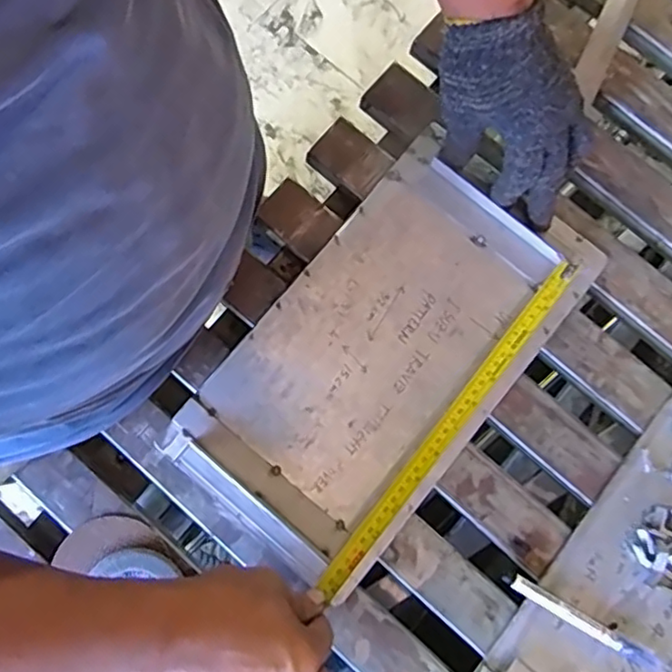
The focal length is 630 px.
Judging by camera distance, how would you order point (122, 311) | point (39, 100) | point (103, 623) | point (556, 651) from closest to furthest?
point (39, 100) < point (122, 311) < point (103, 623) < point (556, 651)

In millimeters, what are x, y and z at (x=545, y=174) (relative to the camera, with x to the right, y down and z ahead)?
(168, -132, 525)

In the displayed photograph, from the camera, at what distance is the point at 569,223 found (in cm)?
58.0

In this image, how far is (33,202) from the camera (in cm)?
25.1

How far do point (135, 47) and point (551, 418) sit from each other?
442mm

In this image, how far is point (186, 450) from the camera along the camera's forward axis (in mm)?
522

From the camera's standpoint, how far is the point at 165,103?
0.28 m

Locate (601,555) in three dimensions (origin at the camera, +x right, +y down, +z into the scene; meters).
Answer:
(0.213, 0.177, 0.540)

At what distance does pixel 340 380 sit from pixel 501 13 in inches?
12.06

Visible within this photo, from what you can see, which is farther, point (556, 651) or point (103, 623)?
point (556, 651)

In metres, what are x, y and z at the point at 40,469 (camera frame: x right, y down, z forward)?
(-0.249, 0.111, 0.511)

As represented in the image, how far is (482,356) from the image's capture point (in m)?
0.56

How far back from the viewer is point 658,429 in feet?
1.83

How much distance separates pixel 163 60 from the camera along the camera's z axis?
280 mm

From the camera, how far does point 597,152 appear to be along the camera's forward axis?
0.58 m

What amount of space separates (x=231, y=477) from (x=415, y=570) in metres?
0.17

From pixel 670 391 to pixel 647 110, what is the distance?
26.1 cm

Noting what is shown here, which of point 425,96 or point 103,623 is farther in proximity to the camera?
point 425,96

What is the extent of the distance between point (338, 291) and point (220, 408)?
14.4cm

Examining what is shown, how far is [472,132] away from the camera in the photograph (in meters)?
0.53

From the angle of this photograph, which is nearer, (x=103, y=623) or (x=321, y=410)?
(x=103, y=623)

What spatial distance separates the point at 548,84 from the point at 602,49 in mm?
180

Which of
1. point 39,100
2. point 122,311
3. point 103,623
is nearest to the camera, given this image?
point 39,100
